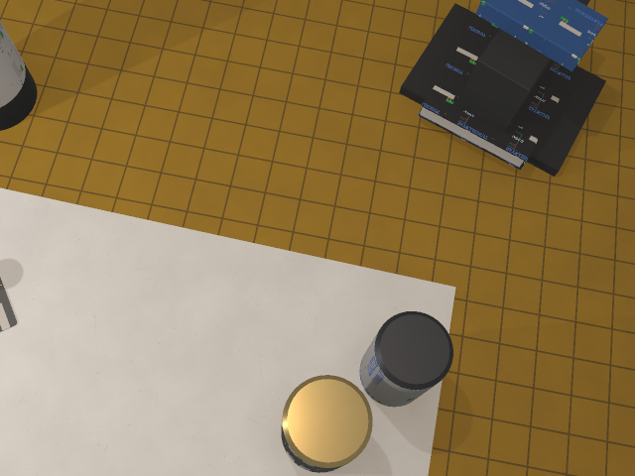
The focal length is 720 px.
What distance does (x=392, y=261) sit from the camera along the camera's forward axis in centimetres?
75.0

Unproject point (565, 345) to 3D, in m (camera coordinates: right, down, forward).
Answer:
(0.251, 0.109, 0.730)

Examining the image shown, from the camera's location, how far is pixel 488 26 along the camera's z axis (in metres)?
0.81

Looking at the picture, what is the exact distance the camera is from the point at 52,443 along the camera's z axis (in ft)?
2.20

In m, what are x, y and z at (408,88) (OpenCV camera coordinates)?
(0.101, -0.167, 0.806)

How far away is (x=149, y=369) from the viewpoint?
2.290 ft

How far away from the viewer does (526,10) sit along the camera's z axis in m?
0.69

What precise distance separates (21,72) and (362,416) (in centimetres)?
49.2

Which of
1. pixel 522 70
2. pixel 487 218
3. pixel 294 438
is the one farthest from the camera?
pixel 487 218

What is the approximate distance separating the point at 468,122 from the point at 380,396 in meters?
0.31

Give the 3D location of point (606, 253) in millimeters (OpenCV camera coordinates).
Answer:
(308, 16, 767)

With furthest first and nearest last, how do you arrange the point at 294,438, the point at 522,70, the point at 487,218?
the point at 487,218, the point at 522,70, the point at 294,438

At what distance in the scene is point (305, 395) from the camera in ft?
1.93

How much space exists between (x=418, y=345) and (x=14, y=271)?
1.352 ft

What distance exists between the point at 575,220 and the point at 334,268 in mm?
268

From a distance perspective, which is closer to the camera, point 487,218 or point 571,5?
point 571,5

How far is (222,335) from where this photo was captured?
2.340ft

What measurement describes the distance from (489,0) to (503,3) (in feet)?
0.04

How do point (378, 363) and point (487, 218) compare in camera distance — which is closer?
point (378, 363)

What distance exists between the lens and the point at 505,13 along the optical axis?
0.69 metres

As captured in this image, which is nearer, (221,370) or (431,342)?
(431,342)

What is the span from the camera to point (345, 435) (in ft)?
1.90

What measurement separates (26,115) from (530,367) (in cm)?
59.3
